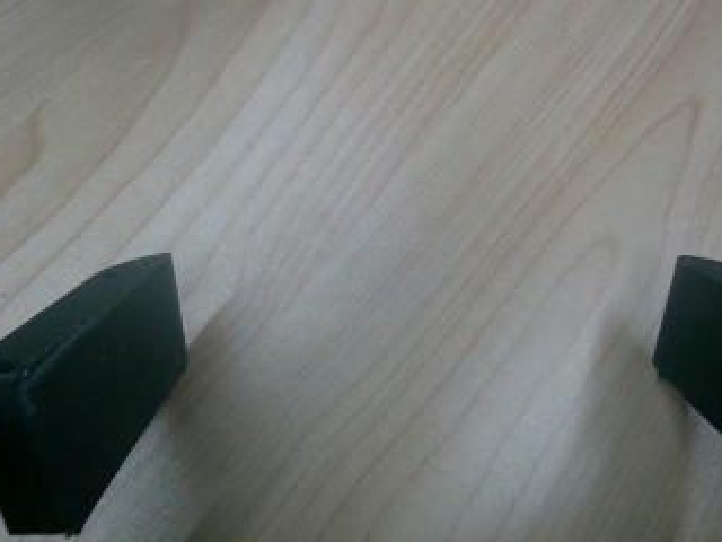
Euclidean the surface at (335, 432)–the bare wooden table located at (409, 134) ... 0.083 metres
shallower of the surface at (100, 66) and the surface at (335, 432) ... the surface at (335, 432)
sensor-to-bare wooden table located at (409, 134) distance ... 0.140 metres
Distance (the surface at (621, 245), the surface at (100, 66)) ... 0.159 metres
distance the surface at (321, 215) to the surface at (395, 502) ... 0.072 metres
